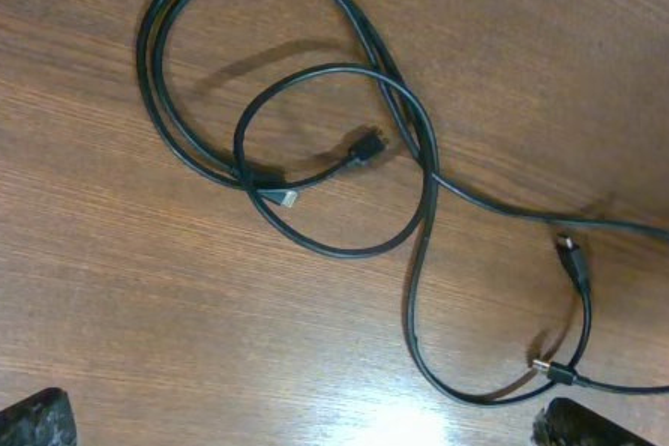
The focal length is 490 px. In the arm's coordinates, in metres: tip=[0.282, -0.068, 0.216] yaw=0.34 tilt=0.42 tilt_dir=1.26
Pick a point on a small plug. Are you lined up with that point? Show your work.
Small plug: pixel (368, 147)
Spot straight below the gripper: (223, 254)
Error right in the picture ≈ 0.096 m
Error up in the picture ≈ 0.071 m
Picture right, in the arm's axes = (cos(yaw), sin(yaw)) = (cos(0.34), sin(0.34)) = (0.943, 0.333)
Picture up, in the arm's axes = (-sin(yaw), cos(yaw)) = (-0.333, 0.943)
Move = error right * picture right + error up * picture up = 0.096 * (0.943, 0.333) + 0.071 * (-0.333, 0.943) = (0.067, 0.099) m
Goal = tip + move = (0.282, -0.068) + (0.067, 0.099) = (0.349, 0.031) m
Length of the move = sqrt(0.067^2 + 0.099^2) = 0.120 m
Lined up (within 0.02 m)? 0.120 >= 0.02, so no
